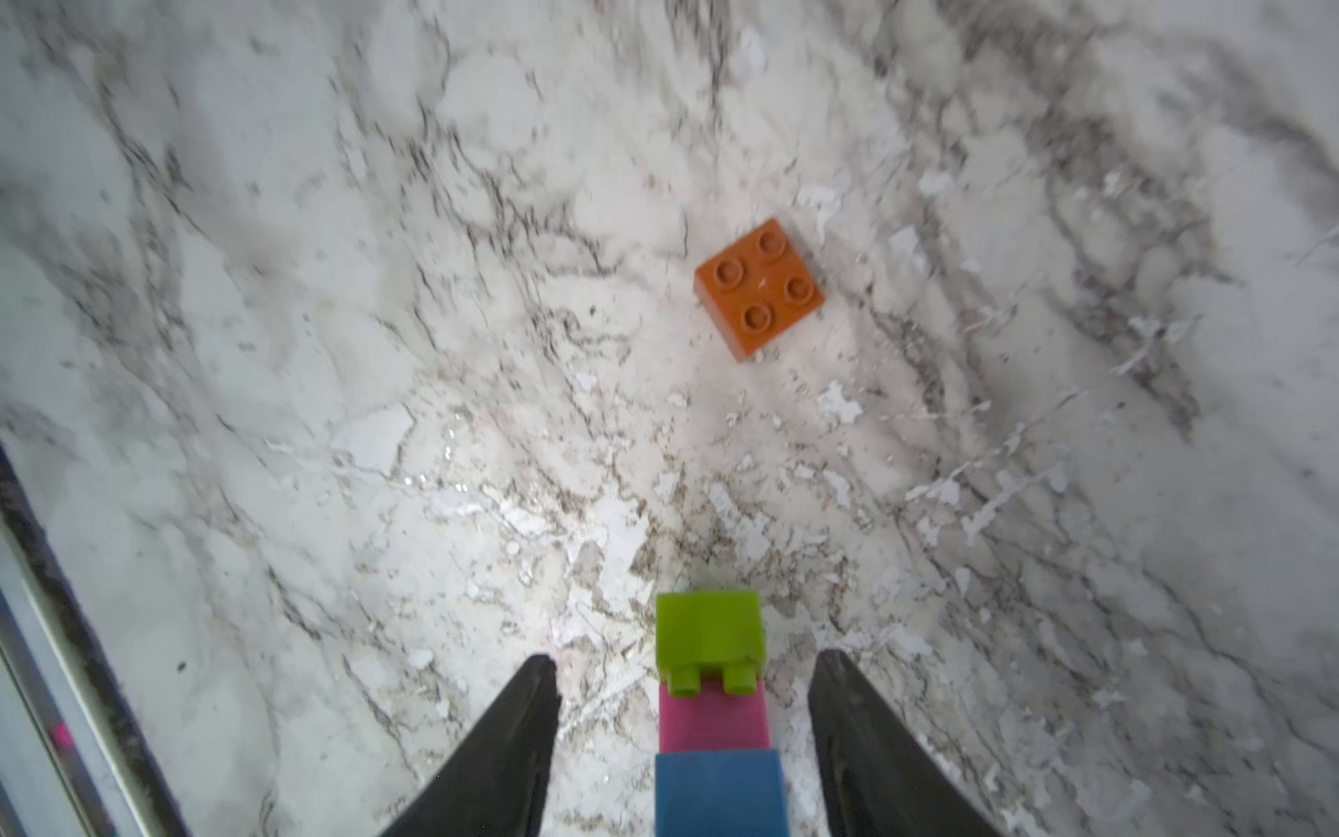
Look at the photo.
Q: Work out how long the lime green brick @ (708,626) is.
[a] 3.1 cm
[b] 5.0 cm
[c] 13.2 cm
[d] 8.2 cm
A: a
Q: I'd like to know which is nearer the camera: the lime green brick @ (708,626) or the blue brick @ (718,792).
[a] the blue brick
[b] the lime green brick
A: a
